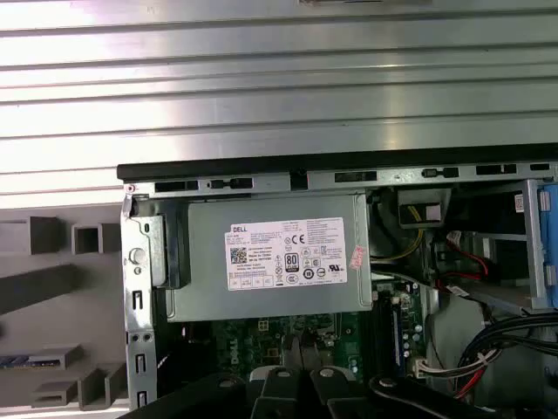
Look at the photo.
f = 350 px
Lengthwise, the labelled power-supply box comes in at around 11.5 centimetres.
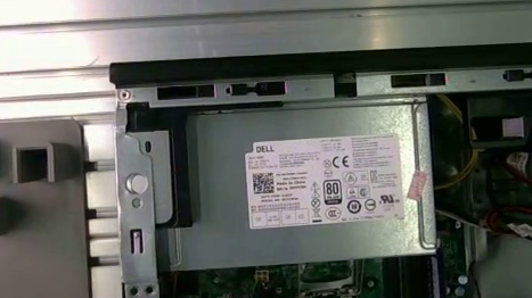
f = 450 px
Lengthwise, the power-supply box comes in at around 11.8 centimetres.
